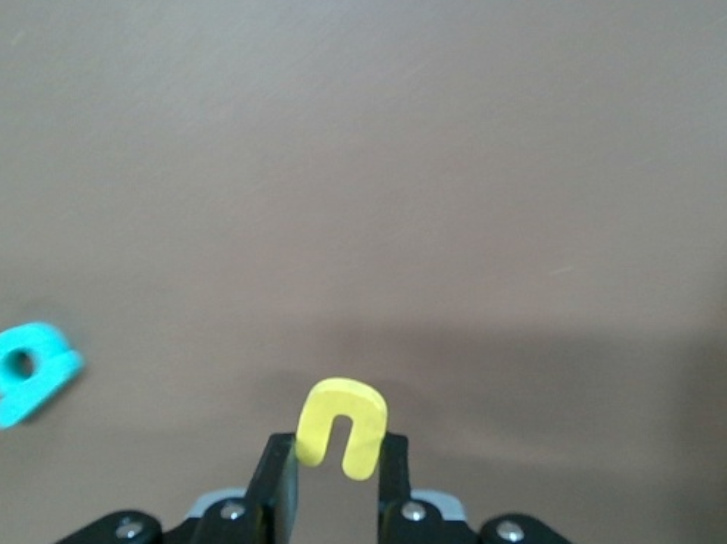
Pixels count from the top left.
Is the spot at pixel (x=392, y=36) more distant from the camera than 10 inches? no
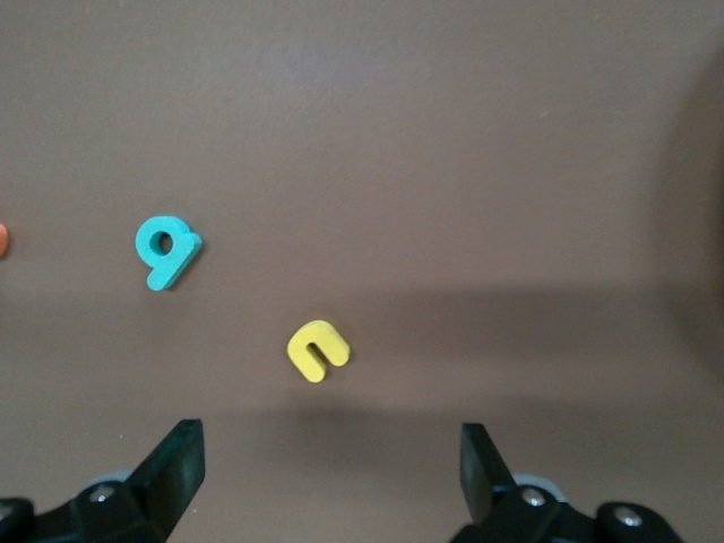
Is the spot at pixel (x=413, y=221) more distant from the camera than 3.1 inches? yes
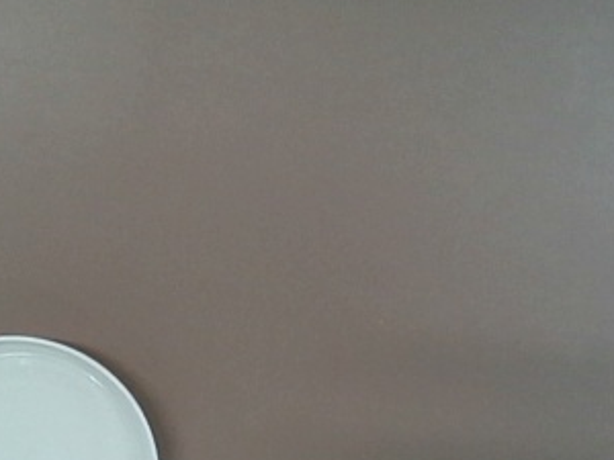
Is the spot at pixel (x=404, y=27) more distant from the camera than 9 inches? yes
